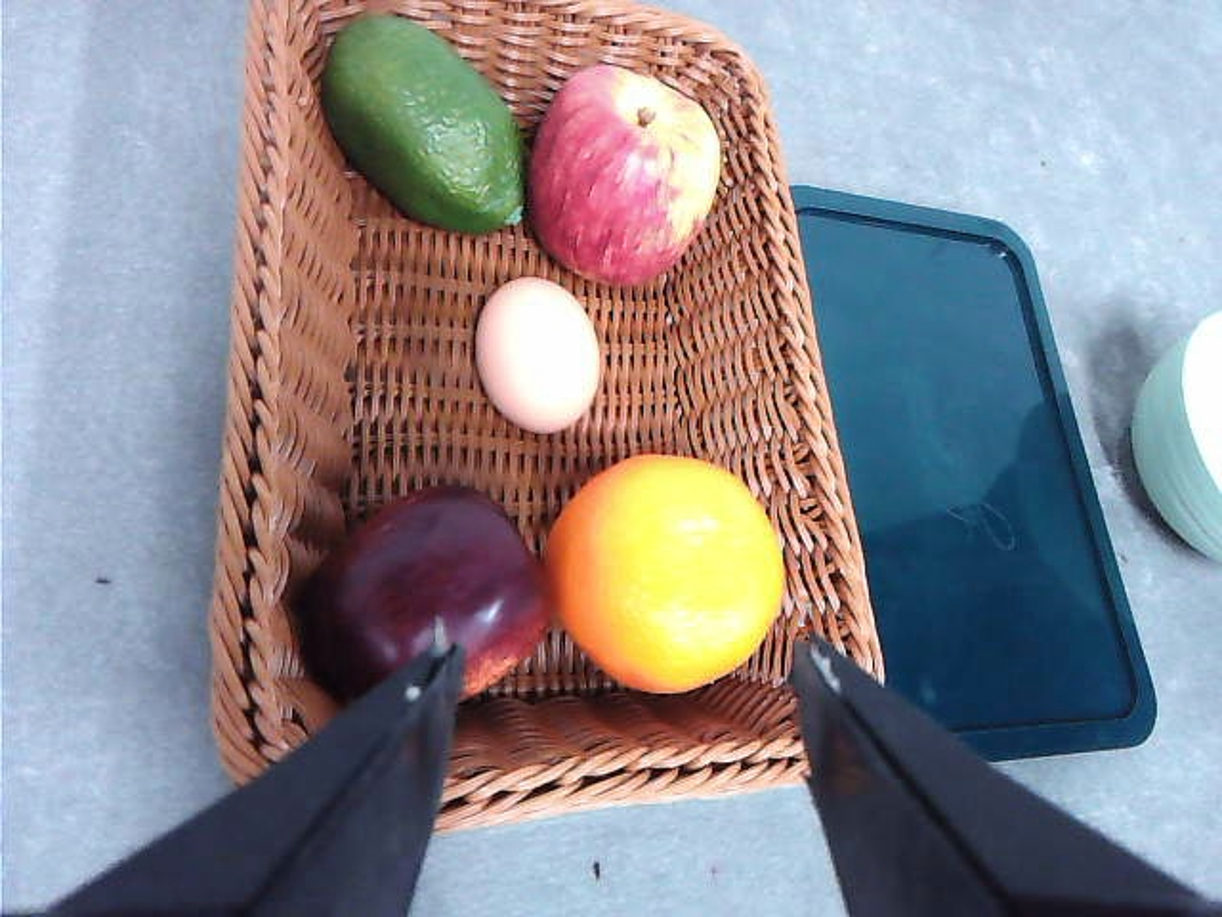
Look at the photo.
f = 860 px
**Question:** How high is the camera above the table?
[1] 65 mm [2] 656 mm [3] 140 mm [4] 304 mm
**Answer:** [4]

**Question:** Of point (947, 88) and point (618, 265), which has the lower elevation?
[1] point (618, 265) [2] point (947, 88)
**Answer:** [2]

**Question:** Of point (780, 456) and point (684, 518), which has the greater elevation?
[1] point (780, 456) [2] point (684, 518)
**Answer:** [2]

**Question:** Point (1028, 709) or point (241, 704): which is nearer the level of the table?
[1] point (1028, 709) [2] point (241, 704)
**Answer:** [1]

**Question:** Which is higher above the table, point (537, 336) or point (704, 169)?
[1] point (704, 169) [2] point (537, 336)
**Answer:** [1]

